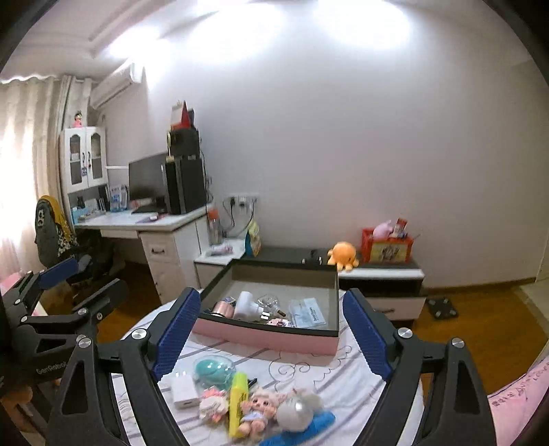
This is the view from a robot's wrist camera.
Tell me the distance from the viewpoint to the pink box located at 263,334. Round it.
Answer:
About 32 centimeters.
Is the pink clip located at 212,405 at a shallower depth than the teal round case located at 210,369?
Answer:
Yep
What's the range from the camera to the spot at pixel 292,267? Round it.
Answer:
The spot at pixel 292,267 sits about 53 centimeters away.
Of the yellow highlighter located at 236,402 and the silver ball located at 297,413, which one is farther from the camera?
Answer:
It's the yellow highlighter.
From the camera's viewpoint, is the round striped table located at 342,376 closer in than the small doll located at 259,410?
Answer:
Nope
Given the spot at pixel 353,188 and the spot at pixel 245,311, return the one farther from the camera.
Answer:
The more distant is the spot at pixel 353,188.
